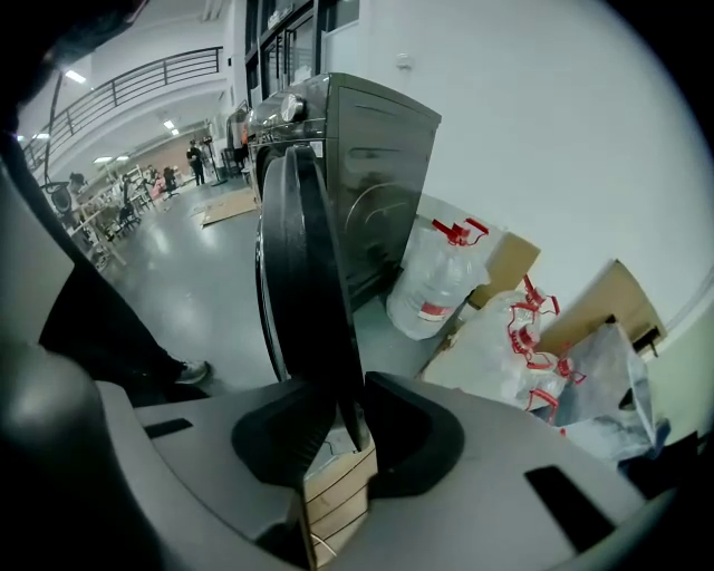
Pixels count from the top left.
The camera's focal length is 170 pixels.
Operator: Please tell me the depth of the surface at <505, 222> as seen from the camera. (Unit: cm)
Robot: 63.3 centimetres
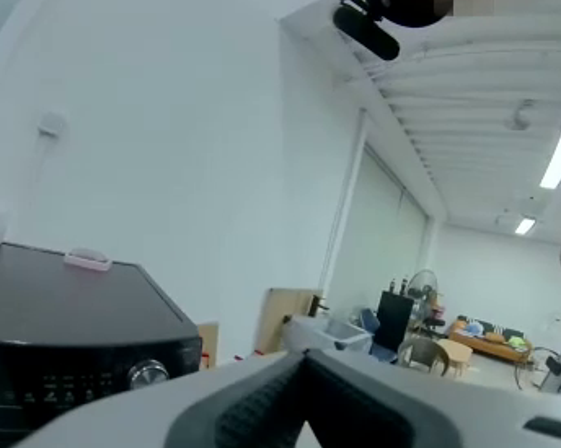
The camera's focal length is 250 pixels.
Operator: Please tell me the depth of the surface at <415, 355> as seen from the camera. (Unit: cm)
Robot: 211.6 centimetres
